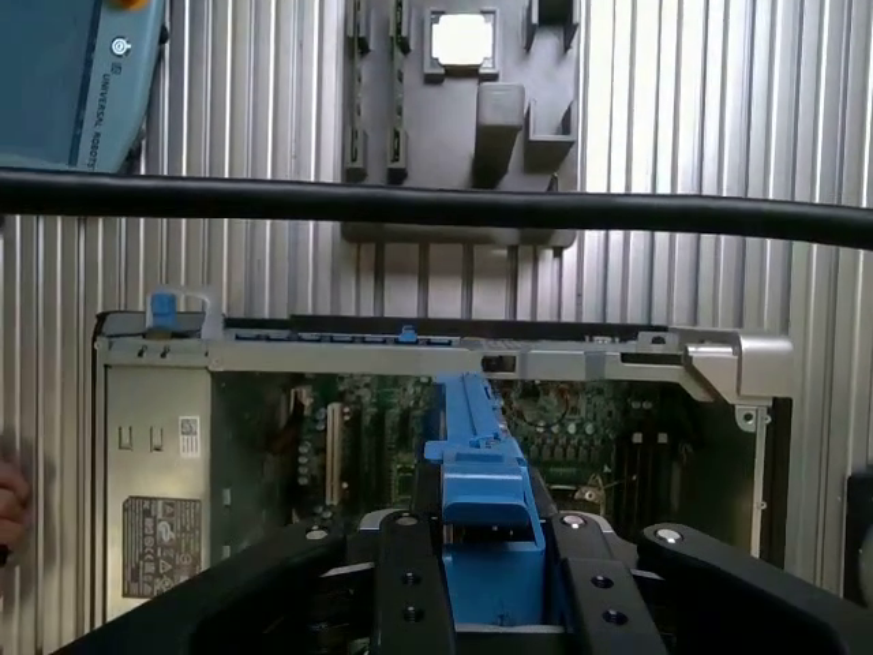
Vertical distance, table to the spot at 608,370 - 16 cm
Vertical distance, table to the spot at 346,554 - 38 cm
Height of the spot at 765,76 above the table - 0 cm
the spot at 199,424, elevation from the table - 17 cm
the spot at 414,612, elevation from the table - 41 cm
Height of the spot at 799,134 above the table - 0 cm
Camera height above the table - 48 cm
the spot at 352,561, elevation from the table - 38 cm
